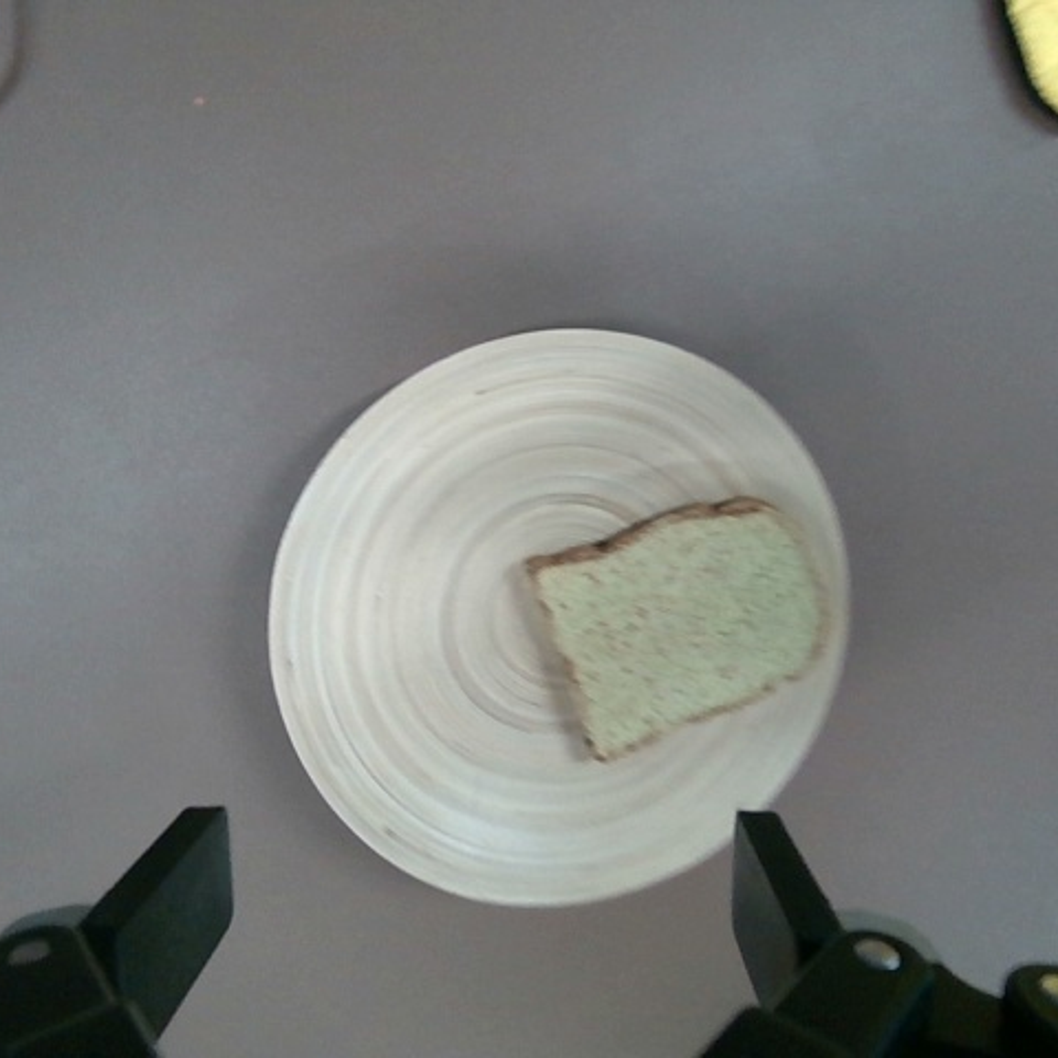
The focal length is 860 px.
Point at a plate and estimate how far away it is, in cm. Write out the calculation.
Pixel: (536, 441)
Edge pixels: (270, 618), (847, 618)
Span in pixels = 847 - 270 = 577 px
Real span ~ 30.4 cm
Depth = focal length * real span / span in pixels = 860 * 30.4 / 577 = 45.3 cm
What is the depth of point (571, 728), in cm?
48.0
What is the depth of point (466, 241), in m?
0.432
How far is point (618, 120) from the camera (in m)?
0.436
